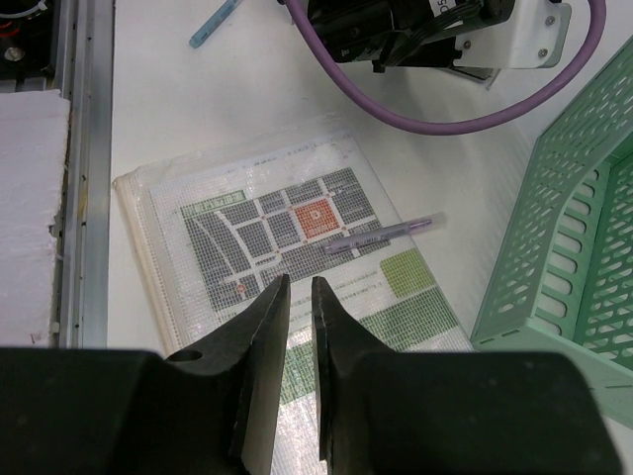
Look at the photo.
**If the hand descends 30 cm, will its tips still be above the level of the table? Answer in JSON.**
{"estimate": false}

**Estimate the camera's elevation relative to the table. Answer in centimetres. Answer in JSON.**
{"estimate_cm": 32.5}

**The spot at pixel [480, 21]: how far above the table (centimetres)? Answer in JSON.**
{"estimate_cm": 18.6}

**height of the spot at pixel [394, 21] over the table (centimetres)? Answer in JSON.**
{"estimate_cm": 17.0}

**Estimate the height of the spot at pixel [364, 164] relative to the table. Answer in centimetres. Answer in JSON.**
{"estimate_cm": 0.0}

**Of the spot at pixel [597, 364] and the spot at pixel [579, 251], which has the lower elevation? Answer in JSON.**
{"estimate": "spot at pixel [579, 251]"}

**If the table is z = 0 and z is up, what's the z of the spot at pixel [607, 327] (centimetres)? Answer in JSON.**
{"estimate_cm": 3.7}

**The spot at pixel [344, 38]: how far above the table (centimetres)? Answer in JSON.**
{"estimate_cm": 14.9}

